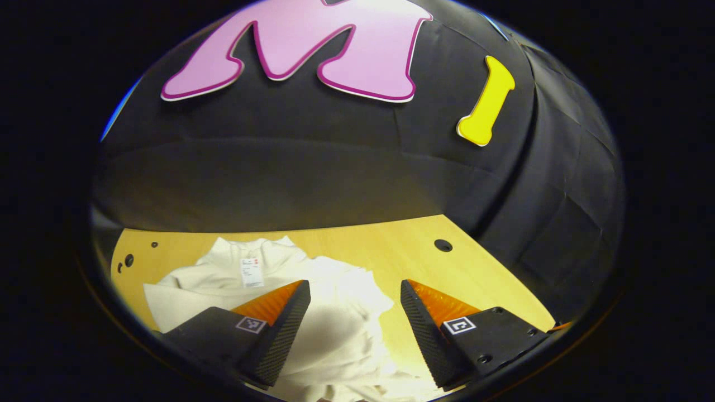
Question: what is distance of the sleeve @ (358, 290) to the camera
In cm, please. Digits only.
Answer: 27.1

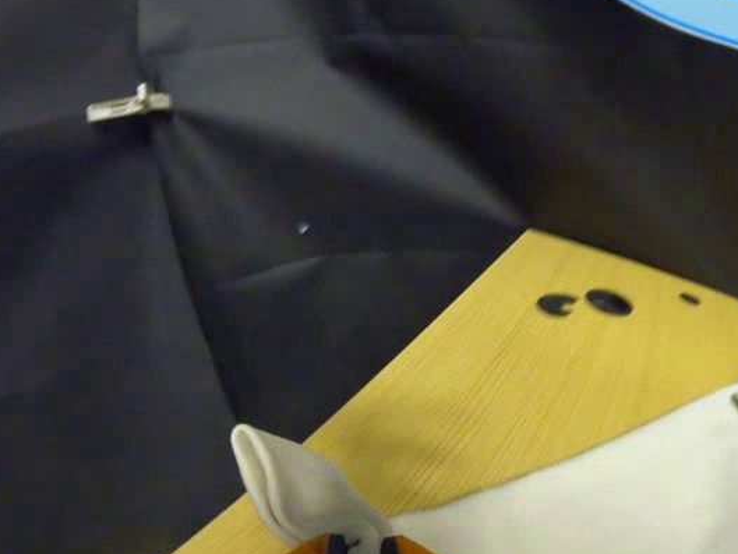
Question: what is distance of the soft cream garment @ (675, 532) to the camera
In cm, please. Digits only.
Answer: 18.4

